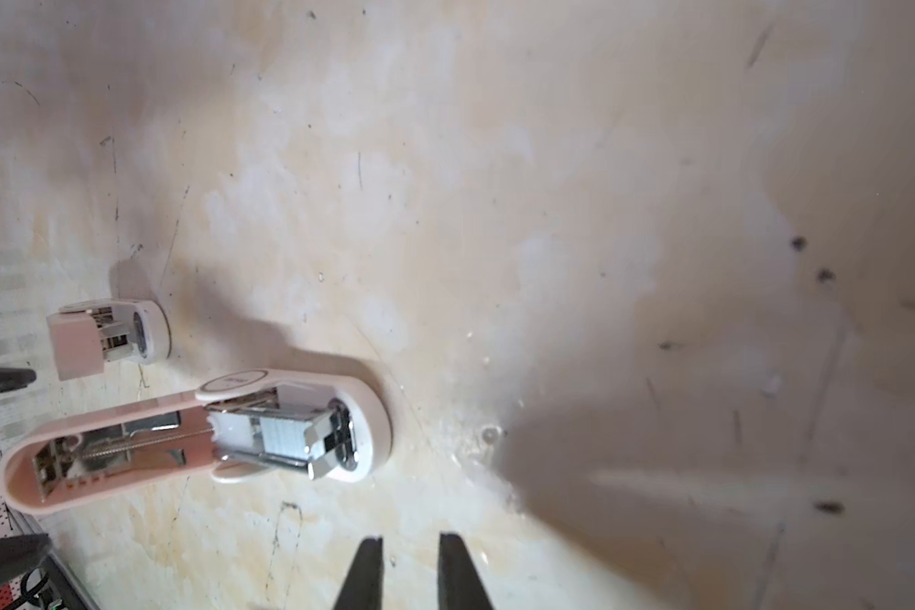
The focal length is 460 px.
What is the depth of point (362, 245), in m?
0.12
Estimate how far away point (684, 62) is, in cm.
7.0
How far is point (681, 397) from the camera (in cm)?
7.9
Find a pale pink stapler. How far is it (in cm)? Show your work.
Pixel: (257, 421)
Opposite edges: (3, 457), (387, 417)
Size in pixels = √((387 − 3)² + (457 − 417)²) = 386 px
Physical size ≈ 10.9 cm
Distance from the camera = focal length × physical size ÷ size in pixels = 460 × 10.9 ÷ 386 = 13.0 cm
